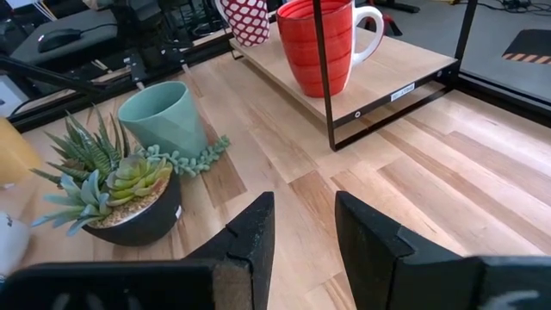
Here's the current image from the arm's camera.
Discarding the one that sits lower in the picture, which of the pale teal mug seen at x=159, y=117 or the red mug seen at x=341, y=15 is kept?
The red mug
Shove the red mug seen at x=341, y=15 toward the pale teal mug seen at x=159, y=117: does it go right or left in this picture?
Left
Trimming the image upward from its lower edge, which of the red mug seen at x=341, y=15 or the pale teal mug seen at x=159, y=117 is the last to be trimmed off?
The red mug
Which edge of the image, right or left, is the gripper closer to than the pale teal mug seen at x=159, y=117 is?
Right
